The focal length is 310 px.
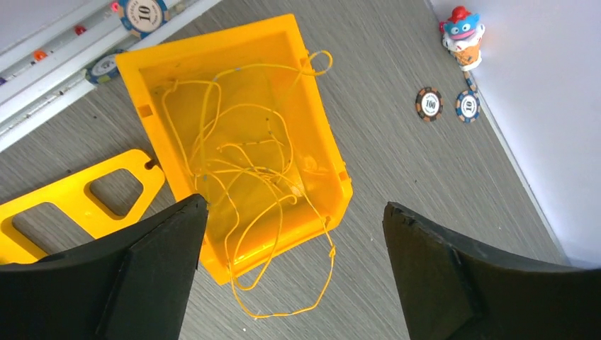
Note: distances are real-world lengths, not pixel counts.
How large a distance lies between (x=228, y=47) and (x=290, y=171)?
130mm

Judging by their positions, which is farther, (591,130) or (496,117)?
(496,117)

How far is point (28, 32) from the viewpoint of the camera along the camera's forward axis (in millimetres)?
253

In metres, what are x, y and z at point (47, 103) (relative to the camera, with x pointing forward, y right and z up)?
(0.237, -0.198, 0.052)

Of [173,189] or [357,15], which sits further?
[357,15]

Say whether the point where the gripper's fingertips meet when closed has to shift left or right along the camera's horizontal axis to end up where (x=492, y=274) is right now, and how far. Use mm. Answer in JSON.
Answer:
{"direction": "right", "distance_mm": 45}

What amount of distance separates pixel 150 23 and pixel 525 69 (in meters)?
0.39

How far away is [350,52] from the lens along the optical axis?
32.0 cm

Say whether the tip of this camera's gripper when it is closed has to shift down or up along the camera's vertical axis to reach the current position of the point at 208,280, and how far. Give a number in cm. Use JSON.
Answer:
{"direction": "down", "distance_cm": 8.2}

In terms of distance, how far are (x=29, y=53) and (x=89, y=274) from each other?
29.1cm

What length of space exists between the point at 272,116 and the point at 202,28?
3.80 inches

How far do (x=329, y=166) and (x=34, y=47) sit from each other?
269mm

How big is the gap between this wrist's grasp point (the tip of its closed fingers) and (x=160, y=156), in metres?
0.10

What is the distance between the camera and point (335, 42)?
313mm

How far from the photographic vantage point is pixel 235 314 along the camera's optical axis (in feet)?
0.95

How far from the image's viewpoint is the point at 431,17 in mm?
357

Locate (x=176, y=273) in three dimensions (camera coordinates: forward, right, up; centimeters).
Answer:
(11.3, -4.6, -3.8)

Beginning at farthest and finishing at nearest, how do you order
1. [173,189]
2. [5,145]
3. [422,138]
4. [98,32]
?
1. [422,138]
2. [98,32]
3. [5,145]
4. [173,189]

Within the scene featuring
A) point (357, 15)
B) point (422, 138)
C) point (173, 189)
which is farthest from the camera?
point (422, 138)

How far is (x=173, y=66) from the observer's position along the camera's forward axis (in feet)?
0.65

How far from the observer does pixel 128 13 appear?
0.25 m

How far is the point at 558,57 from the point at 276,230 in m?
0.34

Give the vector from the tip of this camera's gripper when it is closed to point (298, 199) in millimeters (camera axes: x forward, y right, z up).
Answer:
(147, 1, -9)

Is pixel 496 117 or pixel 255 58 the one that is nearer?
pixel 255 58

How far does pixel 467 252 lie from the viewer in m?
0.08

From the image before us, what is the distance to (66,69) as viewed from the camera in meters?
0.25

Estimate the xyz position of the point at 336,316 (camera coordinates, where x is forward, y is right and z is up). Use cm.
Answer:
(33.1, 4.0, -15.8)
